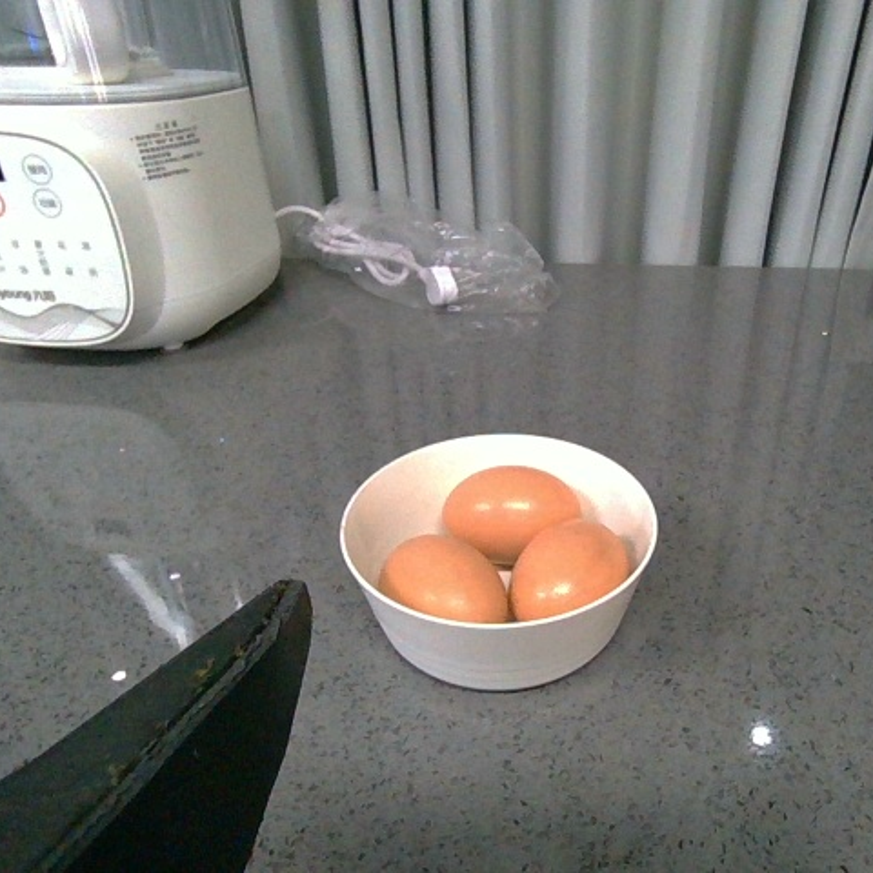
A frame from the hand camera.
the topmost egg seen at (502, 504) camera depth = 293 millimetres
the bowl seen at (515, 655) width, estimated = 114 millimetres
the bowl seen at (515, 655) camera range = 241 millimetres
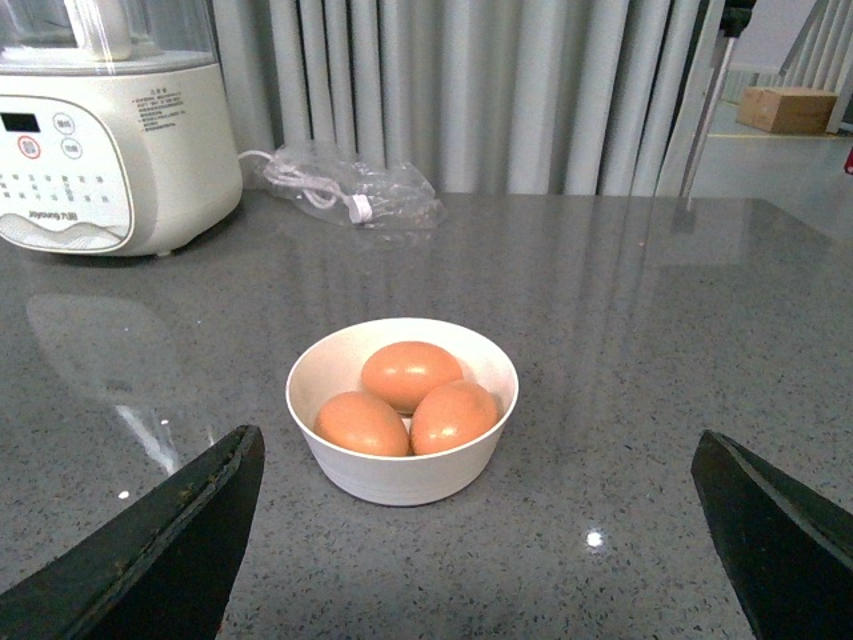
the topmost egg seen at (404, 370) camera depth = 293 millimetres
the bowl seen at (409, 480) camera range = 239 millimetres
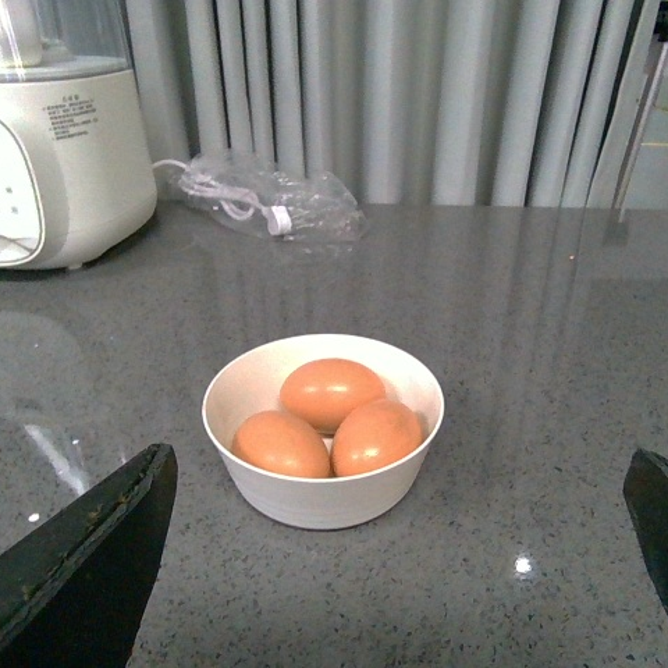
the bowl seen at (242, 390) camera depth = 298 millimetres
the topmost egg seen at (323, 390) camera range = 293 millimetres
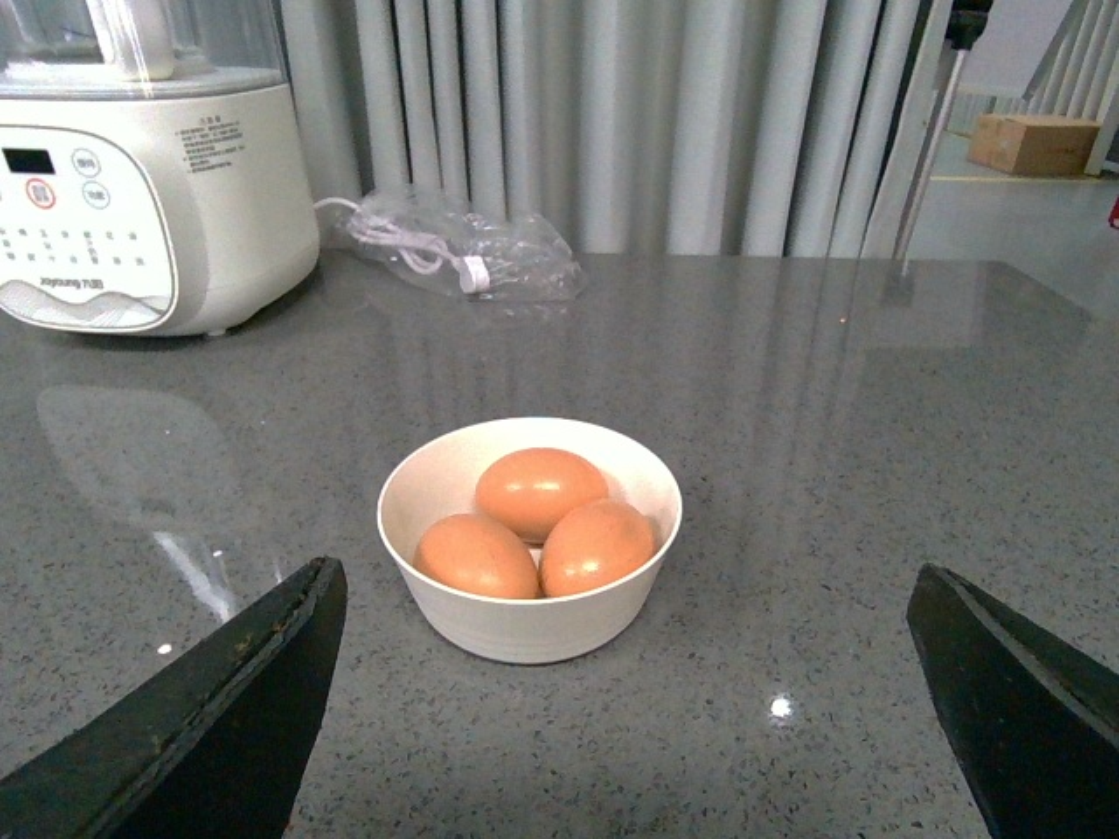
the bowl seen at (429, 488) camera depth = 296 millimetres
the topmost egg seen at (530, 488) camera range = 292 millimetres
